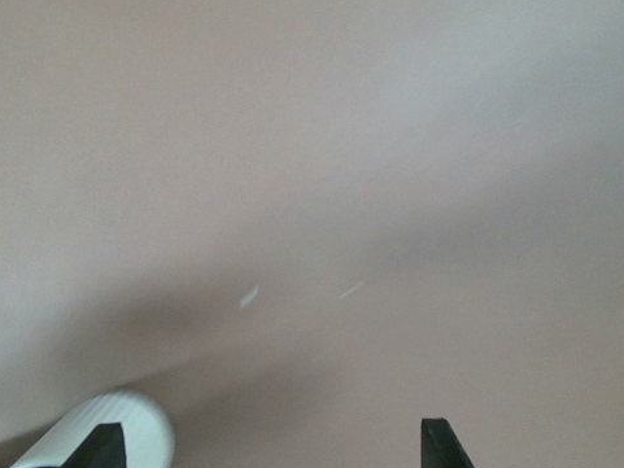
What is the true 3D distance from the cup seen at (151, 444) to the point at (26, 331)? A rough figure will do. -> About 12 centimeters apart.
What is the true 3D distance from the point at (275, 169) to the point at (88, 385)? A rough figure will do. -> About 20 centimeters apart.
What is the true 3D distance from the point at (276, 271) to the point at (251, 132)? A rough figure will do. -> About 9 centimeters apart.
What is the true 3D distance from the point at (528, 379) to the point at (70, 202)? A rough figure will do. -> About 34 centimeters apart.
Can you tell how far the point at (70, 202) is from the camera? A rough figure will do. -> Its depth is about 33 centimeters.
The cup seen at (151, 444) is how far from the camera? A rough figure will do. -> Approximately 32 centimeters.
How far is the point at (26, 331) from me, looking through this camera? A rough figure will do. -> 34 centimeters.
